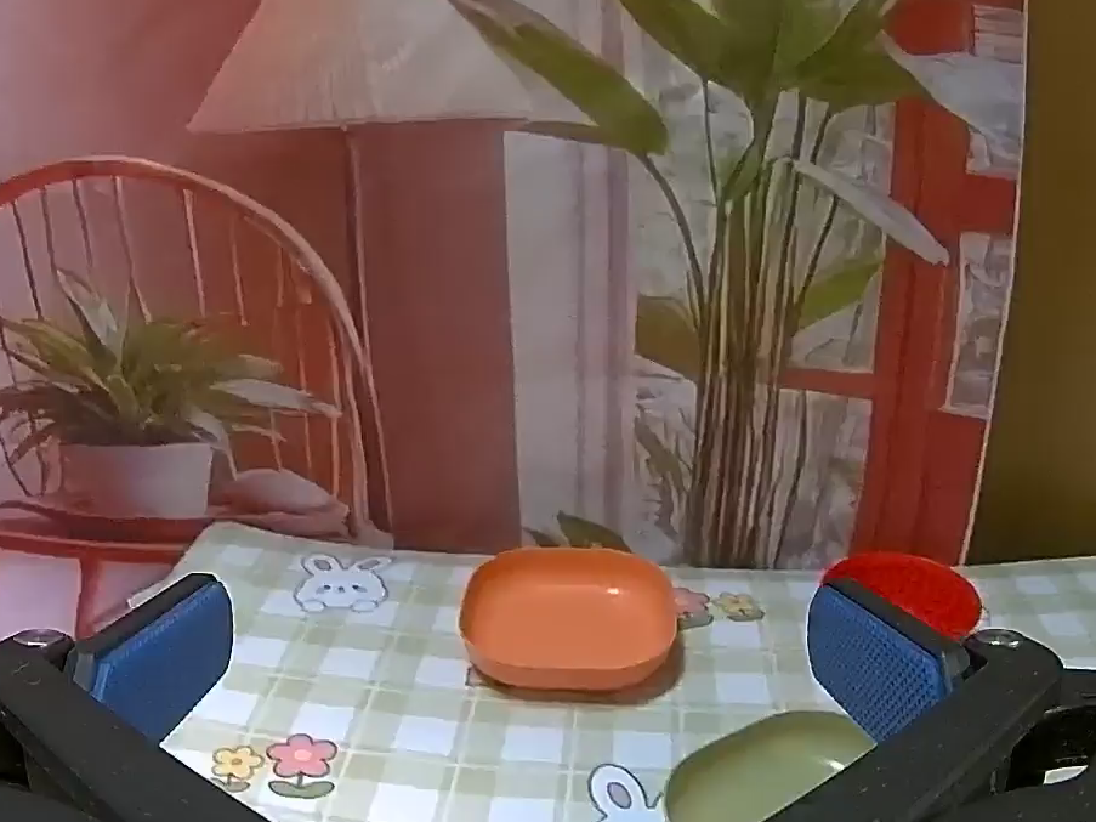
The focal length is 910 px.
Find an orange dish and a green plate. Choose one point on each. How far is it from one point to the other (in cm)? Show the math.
Orange dish: at (569, 619), depth ≈ 64.4 cm
Green plate: at (751, 772), depth ≈ 47.8 cm
Difference across the image ≈ 11.0 cm
Depth difference = 64.4 - 47.8 = 16.6 cm
Distance = √(difference across the image² + depth difference²) = √(11.0² + 16.6²) = 19.9 cm
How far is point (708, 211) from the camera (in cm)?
64.6
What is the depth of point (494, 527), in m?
0.786
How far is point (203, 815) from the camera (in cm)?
6.5
